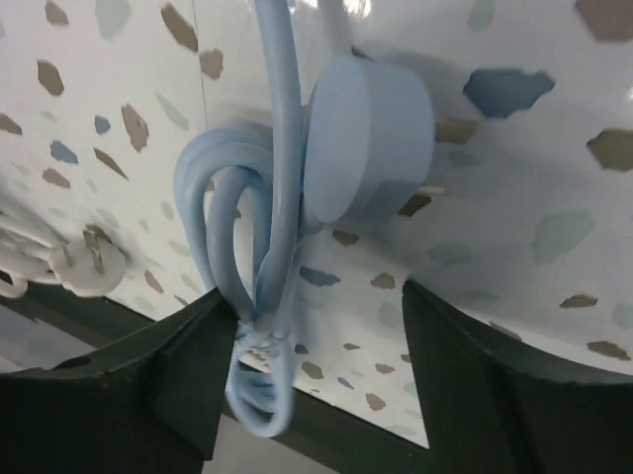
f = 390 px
The distance from the camera to the surface at (448, 75) is 93 millimeters.
The distance from the camera to the surface at (489, 366) is 71 millimeters.
The distance from the camera to the surface at (163, 89) is 132 millimeters.
The distance from the camera to the surface at (472, 220) is 118 millimeters.
The distance from the camera to the surface at (396, 398) is 215 millimeters.
The distance from the camera to the surface at (532, 50) is 83 millimeters.
